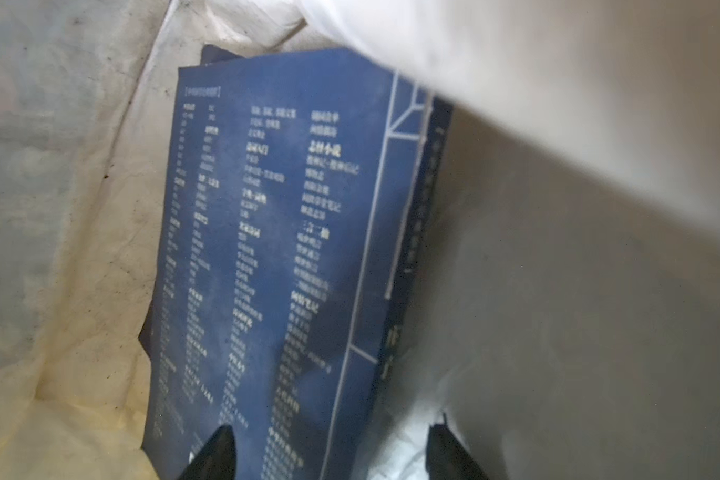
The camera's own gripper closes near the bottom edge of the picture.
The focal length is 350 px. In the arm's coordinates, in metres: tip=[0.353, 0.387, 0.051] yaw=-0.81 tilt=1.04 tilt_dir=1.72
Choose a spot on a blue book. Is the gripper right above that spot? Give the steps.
Blue book: at (274, 247)
Spot straight below the gripper: (339, 449)
Offset right in the picture ≈ -0.022 m
Offset up in the picture ≈ 0.052 m
Picture right, in the arm's axes = (cos(yaw), sin(yaw)) = (cos(-0.81), sin(-0.81)) = (0.689, -0.724)
Picture up, in the arm's axes = (-sin(yaw), cos(yaw)) = (0.724, 0.689)
Move = offset right × picture right + offset up × picture up = -0.022 × (0.689, -0.724) + 0.052 × (0.724, 0.689) = (0.022, 0.052) m
Target = tip + move = (0.353, 0.387) + (0.022, 0.052) = (0.375, 0.439) m
Length of the move = √(0.022² + 0.052²) = 0.056 m
Lined up (within 0.02 m)? 0.056 ≥ 0.02, so no
